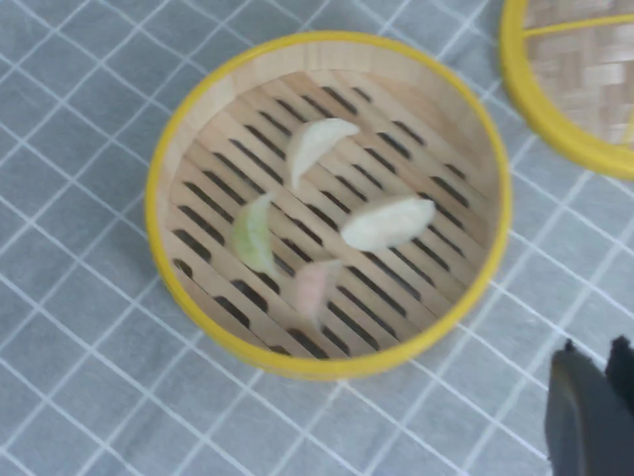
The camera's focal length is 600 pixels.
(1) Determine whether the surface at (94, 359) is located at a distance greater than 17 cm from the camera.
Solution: Yes.
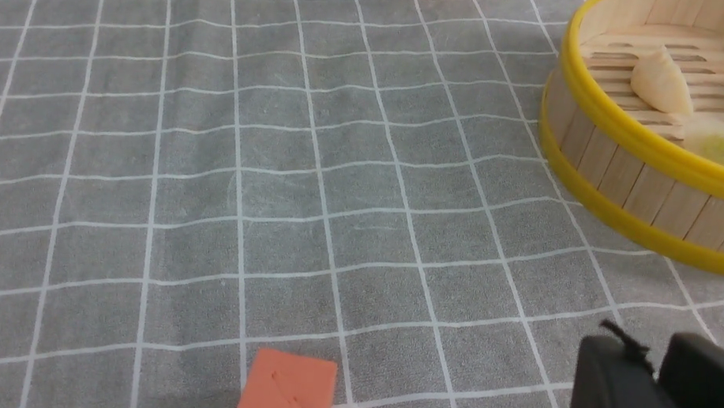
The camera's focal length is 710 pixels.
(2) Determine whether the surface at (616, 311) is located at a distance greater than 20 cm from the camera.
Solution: Yes.
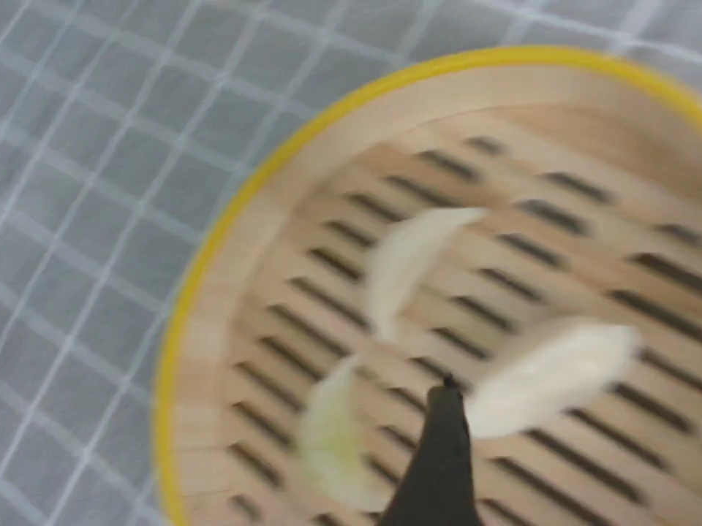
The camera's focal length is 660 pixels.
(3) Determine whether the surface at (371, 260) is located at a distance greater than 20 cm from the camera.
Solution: Yes.
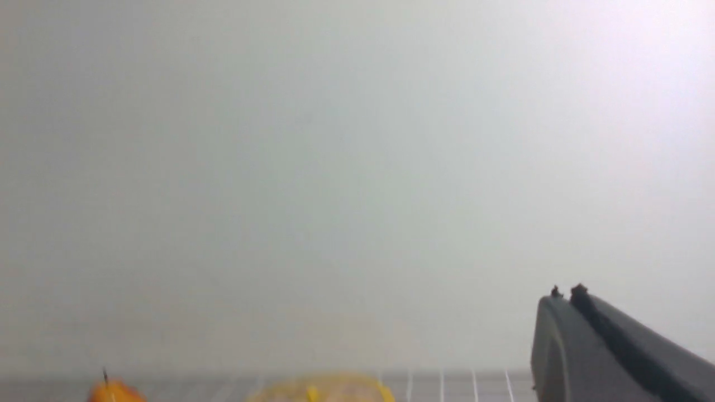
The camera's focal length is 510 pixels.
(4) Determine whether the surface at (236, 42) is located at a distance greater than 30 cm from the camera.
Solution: Yes.
